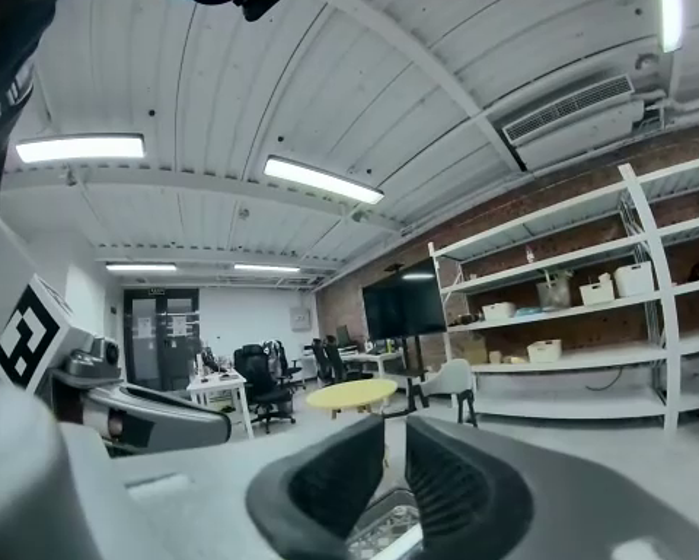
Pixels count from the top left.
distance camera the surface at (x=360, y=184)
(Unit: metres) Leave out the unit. 2.179
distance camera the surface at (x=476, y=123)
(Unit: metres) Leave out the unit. 1.546
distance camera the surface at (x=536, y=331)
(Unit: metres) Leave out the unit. 1.748
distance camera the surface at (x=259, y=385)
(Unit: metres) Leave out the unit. 2.949
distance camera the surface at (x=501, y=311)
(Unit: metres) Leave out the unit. 1.653
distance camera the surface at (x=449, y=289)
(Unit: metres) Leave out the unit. 2.106
